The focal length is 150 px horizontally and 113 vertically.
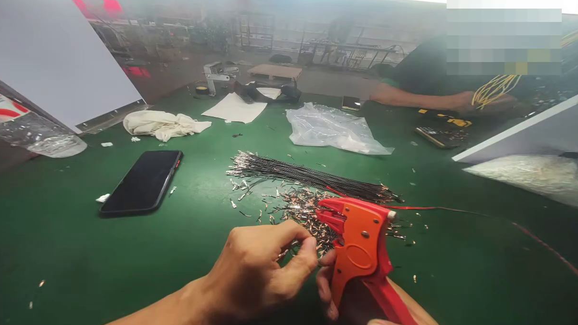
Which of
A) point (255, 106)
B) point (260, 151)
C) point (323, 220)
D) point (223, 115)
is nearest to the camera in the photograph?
point (323, 220)

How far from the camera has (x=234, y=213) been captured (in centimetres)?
24.5

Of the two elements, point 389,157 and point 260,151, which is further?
point 389,157

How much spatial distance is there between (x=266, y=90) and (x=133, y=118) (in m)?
0.523

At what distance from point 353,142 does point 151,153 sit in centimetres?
47.2

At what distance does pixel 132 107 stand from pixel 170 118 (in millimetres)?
242

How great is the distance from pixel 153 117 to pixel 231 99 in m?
0.316

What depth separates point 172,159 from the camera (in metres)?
0.293

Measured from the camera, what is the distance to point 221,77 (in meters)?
0.542

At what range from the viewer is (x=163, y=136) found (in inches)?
13.44

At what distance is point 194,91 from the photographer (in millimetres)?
594

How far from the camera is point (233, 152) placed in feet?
1.162

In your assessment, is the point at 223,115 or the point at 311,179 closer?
the point at 311,179

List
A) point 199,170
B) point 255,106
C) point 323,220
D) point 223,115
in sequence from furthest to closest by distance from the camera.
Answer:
point 255,106 → point 223,115 → point 199,170 → point 323,220

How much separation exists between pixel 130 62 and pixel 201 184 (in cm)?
495.4

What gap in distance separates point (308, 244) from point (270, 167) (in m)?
0.205

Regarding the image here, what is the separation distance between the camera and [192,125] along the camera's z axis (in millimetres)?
381

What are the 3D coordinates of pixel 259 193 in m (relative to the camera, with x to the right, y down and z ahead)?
(-0.057, 0.076, 0.281)

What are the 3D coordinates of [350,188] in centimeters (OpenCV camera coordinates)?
(11.8, 6.7, 31.2)

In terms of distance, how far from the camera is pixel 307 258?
13.3cm

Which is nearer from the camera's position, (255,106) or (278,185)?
(278,185)

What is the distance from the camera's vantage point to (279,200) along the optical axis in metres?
0.277

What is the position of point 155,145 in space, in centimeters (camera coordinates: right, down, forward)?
(-32.7, -5.7, 33.7)
